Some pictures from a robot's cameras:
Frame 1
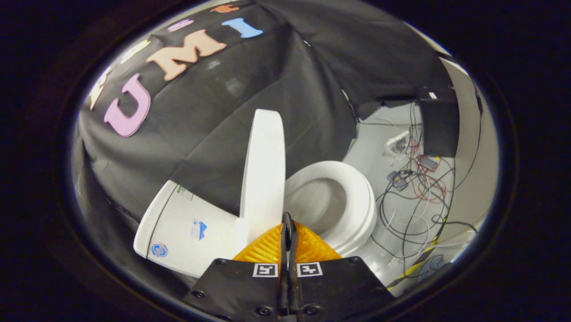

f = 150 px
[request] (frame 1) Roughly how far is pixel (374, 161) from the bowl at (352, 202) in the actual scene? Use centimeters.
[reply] 61.1 cm
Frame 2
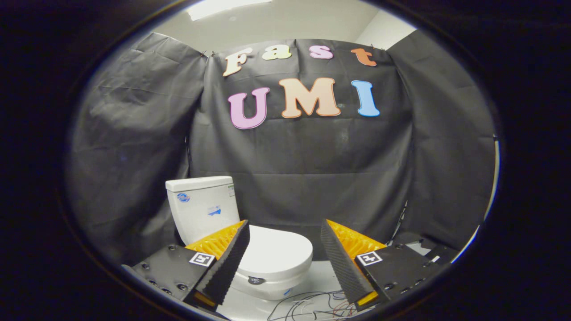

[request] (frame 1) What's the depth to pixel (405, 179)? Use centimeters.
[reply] 54.6 cm
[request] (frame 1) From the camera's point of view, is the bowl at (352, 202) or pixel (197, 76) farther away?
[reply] Pixel (197, 76)
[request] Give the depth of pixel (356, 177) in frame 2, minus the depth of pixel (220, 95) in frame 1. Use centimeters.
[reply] 25.4 cm
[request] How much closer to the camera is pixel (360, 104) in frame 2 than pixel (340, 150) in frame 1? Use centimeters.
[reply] 22.8 cm
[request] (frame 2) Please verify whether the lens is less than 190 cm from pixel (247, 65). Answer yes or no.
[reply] Yes
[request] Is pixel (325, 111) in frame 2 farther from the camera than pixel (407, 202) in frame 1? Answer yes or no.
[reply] Yes
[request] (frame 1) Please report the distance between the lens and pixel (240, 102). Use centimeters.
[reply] 61.2 cm
